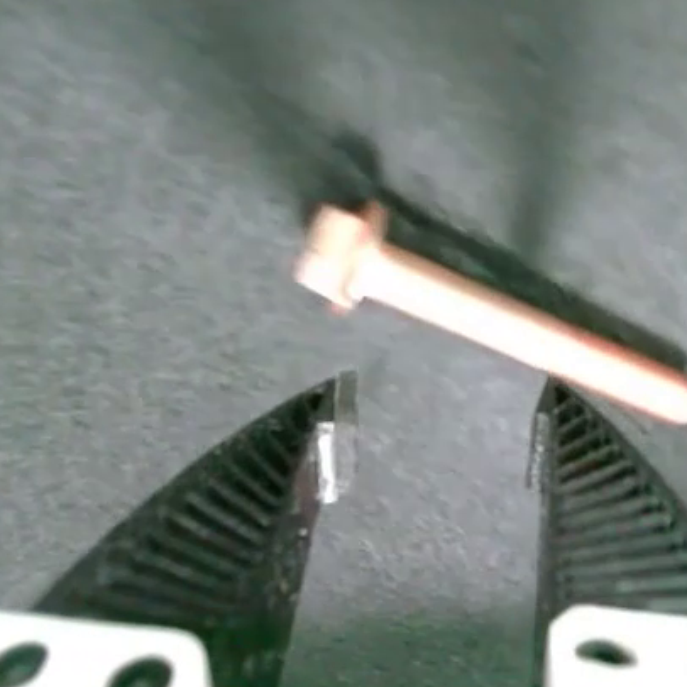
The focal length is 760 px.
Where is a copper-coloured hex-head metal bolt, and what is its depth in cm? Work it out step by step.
Location: (347, 266)
Endpoints: (310, 229), (626, 405)
Size in pixels = √((626 − 310)² + (405 − 229)²) = 362 px
Physical size ≈ 6.9 cm
Depth = focal length × physical size / size in pixels = 760 × 6.9 / 362 = 14.5 cm
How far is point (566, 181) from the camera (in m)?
0.130
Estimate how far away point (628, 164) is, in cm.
12.7
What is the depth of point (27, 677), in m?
0.073
